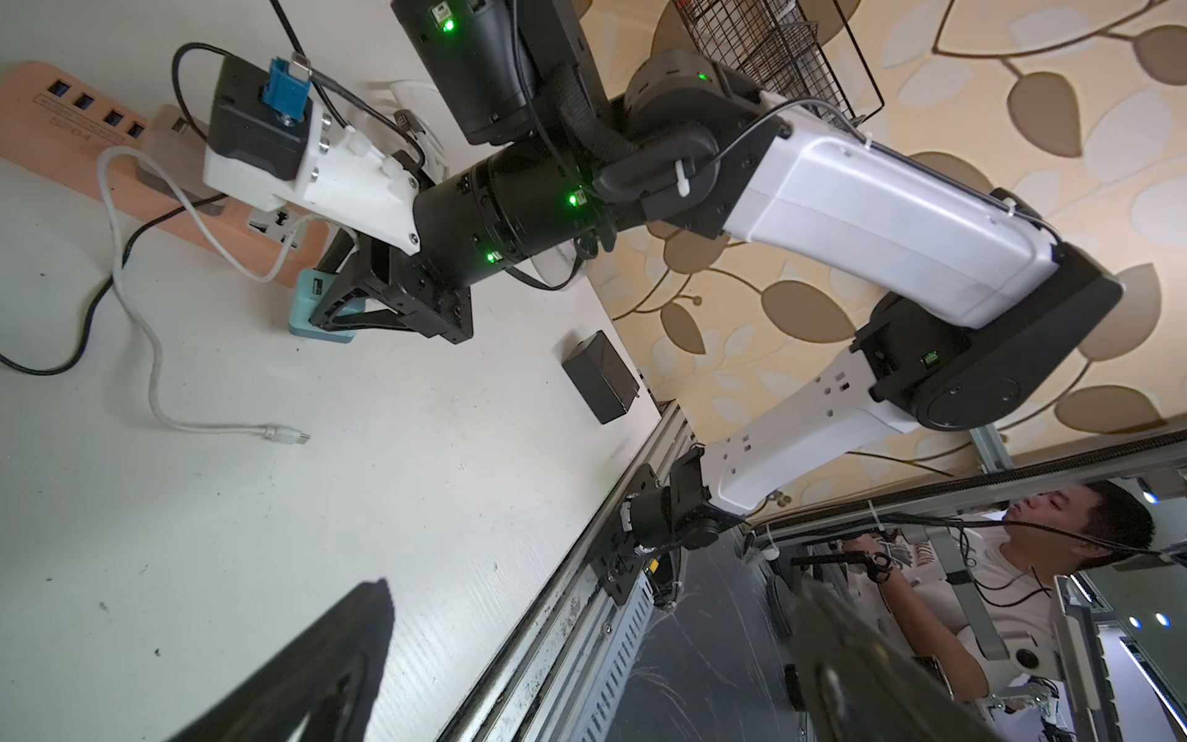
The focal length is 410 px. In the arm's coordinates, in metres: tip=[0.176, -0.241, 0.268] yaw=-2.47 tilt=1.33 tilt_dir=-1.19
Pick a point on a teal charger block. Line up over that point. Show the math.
Teal charger block: at (315, 282)
Going straight down, the gripper lands at: (234, 693)
Error right in the picture ≈ -0.071 m, ignoring height (the point only appears right of the landing spot because of the viewpoint)
Error up in the picture ≈ 0.210 m
Picture right, in the arm's axes = (cos(yaw), sin(yaw)) = (cos(-2.47), sin(-2.47)) = (-0.783, -0.622)
Picture up, in the arm's axes = (-sin(yaw), cos(yaw)) = (0.622, -0.783)
Move = error right × picture right + error up × picture up = -0.071 × (-0.783, -0.622) + 0.210 × (0.622, -0.783) = (0.186, -0.120) m
Target = tip + move = (0.176, -0.241) + (0.186, -0.120) = (0.362, -0.361) m
Length of the move = √(0.186² + (-0.120)²) = 0.221 m
Lined up to begin with (within 0.02 m)? 0.221 ≥ 0.02, so no
